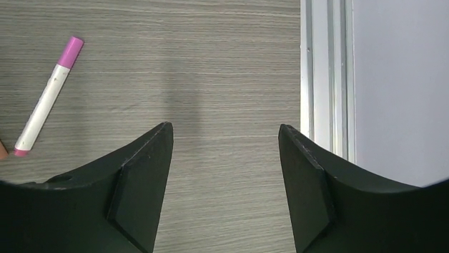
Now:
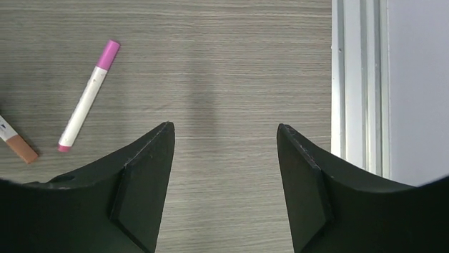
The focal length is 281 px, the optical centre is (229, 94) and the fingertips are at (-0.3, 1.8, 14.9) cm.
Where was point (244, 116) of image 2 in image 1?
[214, 115]
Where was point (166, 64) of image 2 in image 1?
[133, 63]
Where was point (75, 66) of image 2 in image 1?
[33, 64]
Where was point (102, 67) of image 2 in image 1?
[64, 65]
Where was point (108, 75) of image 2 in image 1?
[70, 74]
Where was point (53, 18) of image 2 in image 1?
[7, 11]
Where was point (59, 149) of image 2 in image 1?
[16, 153]
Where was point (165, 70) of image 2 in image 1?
[133, 69]
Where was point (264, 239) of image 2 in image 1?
[236, 238]
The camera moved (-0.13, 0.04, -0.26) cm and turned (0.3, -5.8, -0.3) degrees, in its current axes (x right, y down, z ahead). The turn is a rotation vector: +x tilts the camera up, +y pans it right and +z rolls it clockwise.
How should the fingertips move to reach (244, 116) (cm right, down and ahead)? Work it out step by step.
Match in image 1: (214, 115)
Lens distortion: small
Without the rotation = (214, 115) rotated by (-0.3, 5.8, 0.3) degrees = (242, 116)
Shift in x = 242 - 244 = -2 px, too small to triangulate
Depth by eye ≈ 30.9 cm
Right of the camera = (x - centre x) * depth / focal length = (244 - 229) * 30.9 / 281 = 1.6 cm
Down from the camera = (y - centre y) * depth / focal length = (116 - 94) * 30.9 / 281 = 2.4 cm
Offset = (right, down, depth) - fingertips = (1.6, 2.4, 30.9) - (-0.3, 1.8, 14.9) = (1.9, 0.6, 16.0) cm
If I closed now, would that point be between the fingertips? no
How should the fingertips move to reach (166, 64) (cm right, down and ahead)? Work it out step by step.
Match in image 1: (133, 63)
Lens distortion: small
Without the rotation = (133, 63) rotated by (-0.3, 5.8, 0.3) degrees = (164, 65)
Shift in x = 164 - 166 = -2 px, too small to triangulate
Depth by eye ≈ 30.0 cm
Right of the camera = (x - centre x) * depth / focal length = (166 - 229) * 30.0 / 281 = -6.7 cm
Down from the camera = (y - centre y) * depth / focal length = (64 - 94) * 30.0 / 281 = -3.2 cm
Offset = (right, down, depth) - fingertips = (-6.7, -3.2, 30.0) - (-0.3, 1.8, 14.9) = (-6.4, -5.0, 15.1) cm
If I closed now, would that point be between the fingertips? no
